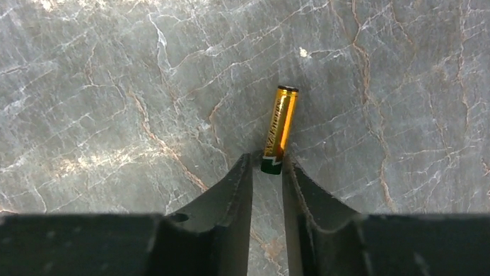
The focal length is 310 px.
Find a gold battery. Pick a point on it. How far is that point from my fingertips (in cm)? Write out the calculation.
Where the fingertips would meet: pixel (267, 159), depth ≈ 15.0 cm
Gold battery: pixel (282, 120), depth ≈ 14.6 cm
Forward = object depth − fingertip depth = 14.6 − 15.0 = -0.4 cm
Right of the fingertips ≈ 0.7 cm
Down from the fingertips ≈ -1.9 cm
Total distance = √(forward² + right² + down²) = √((-0.4)² + 0.7² + (-1.9)²) = 2.1 cm
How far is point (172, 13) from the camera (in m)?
0.13
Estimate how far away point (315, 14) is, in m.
0.14
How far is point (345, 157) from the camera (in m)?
0.16
